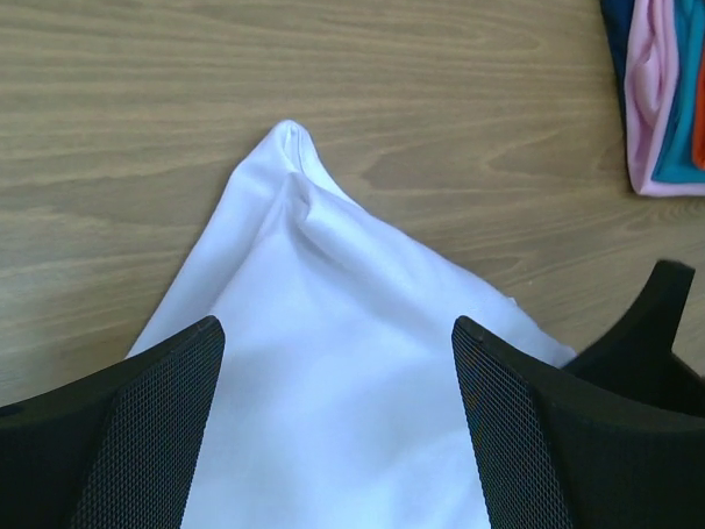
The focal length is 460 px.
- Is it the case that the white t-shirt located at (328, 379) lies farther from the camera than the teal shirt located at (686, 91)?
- No
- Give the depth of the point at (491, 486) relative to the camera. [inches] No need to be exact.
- 4 in
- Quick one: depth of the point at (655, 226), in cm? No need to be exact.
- 43 cm
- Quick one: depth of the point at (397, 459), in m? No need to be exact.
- 0.25 m
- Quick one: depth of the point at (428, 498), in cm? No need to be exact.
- 25 cm
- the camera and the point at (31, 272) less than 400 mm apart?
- Yes
